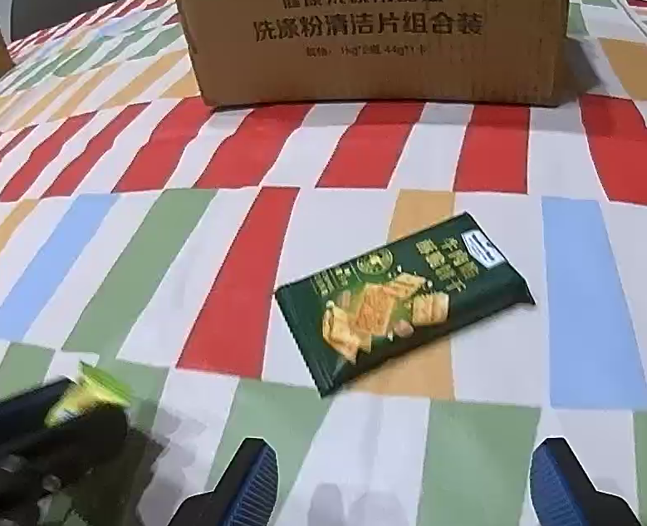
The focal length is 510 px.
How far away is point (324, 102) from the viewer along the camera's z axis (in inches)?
12.57

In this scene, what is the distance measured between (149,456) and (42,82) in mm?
547

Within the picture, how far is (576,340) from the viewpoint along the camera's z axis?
166 millimetres

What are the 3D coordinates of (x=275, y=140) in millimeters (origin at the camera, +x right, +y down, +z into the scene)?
(-29, -72, 296)

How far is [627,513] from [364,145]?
0.231m

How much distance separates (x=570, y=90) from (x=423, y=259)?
0.190 m

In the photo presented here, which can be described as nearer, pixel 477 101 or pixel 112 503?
pixel 112 503

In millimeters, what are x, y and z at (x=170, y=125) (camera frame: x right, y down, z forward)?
(-109, -97, 343)

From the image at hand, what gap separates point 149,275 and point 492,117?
8.02 inches

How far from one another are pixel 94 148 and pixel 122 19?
0.432m

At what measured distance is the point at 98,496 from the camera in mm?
159

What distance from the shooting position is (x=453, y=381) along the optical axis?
166mm

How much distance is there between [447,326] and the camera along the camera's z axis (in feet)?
0.573

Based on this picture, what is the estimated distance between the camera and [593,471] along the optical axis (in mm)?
132

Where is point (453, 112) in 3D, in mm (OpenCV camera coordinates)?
(74, -90, 286)

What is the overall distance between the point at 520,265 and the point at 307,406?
0.101 m

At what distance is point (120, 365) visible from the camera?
200mm

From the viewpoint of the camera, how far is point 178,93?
0.383 metres

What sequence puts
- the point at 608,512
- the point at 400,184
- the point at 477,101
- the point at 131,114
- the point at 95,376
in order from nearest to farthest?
the point at 608,512 < the point at 95,376 < the point at 400,184 < the point at 477,101 < the point at 131,114

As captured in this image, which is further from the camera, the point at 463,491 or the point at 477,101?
the point at 477,101

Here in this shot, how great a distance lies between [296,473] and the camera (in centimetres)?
15.4

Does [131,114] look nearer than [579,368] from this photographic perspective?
No

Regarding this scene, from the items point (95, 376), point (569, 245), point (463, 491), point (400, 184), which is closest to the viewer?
point (463, 491)
